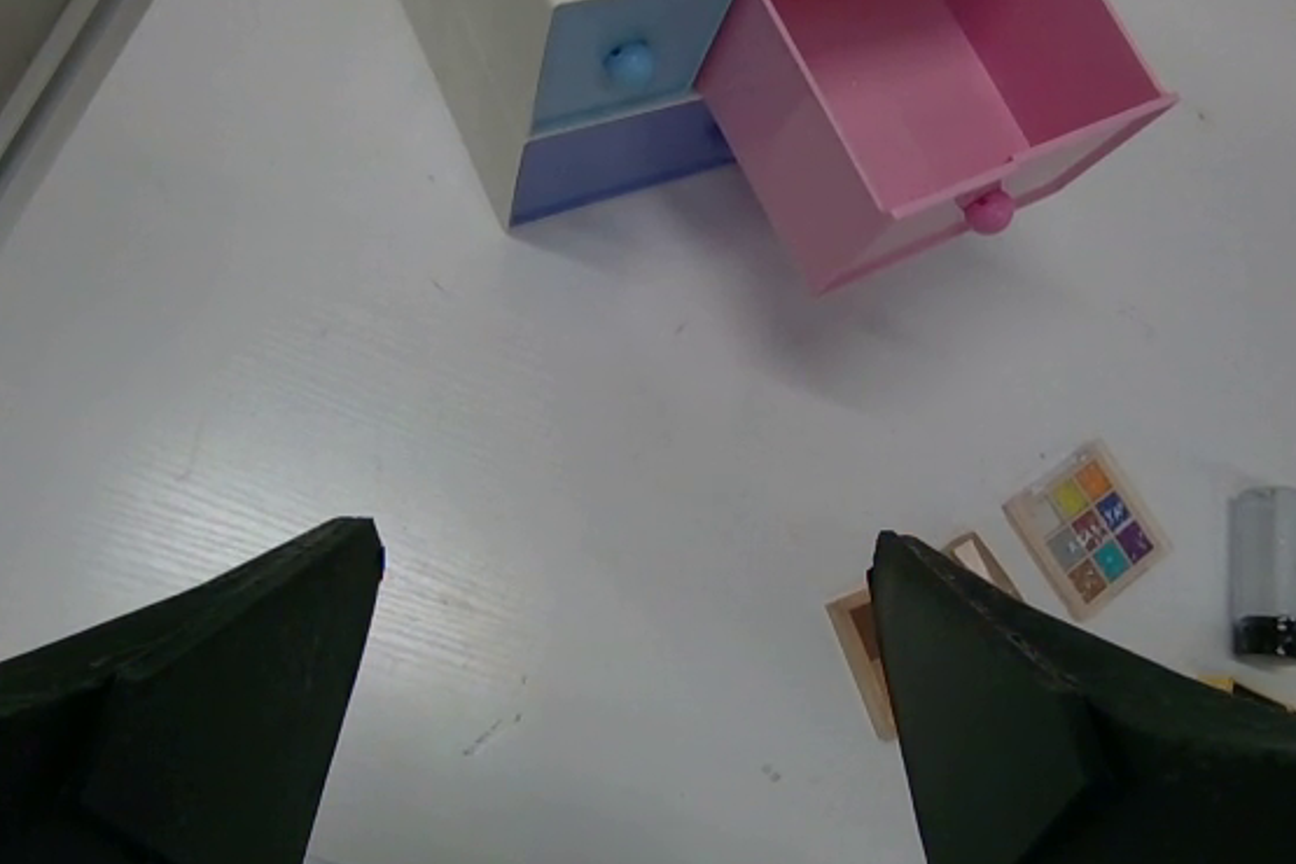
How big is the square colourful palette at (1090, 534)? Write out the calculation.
True span ~ 7.0 cm
Endpoints: (1050, 474), (1125, 586)
Span in the image = sqrt((1125 - 1050)**2 + (586 - 474)**2) = 135 px
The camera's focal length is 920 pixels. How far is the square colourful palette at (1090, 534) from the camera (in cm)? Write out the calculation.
Depth = focal length * true span / span in the image = 920 * 7.0 / 135 = 47.7 cm
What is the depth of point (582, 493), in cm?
41.7
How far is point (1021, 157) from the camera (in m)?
0.335
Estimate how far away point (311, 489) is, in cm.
38.8
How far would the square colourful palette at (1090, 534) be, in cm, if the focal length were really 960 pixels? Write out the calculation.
Depth = focal length * true span / span in the image = 960 * 7.0 / 135 = 49.8 cm
